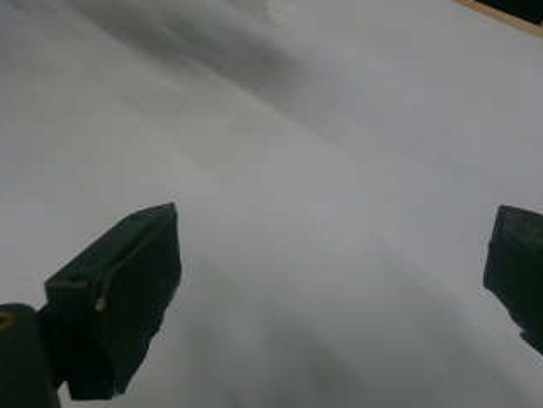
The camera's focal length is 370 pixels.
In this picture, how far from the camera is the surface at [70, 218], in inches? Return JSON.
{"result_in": 6.5}

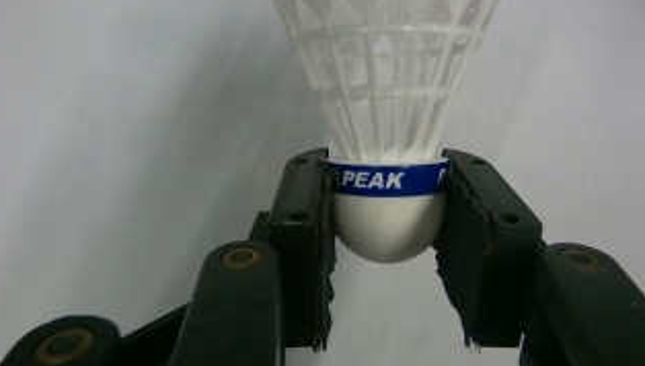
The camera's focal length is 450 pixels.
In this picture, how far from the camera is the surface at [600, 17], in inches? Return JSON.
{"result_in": 6.7}

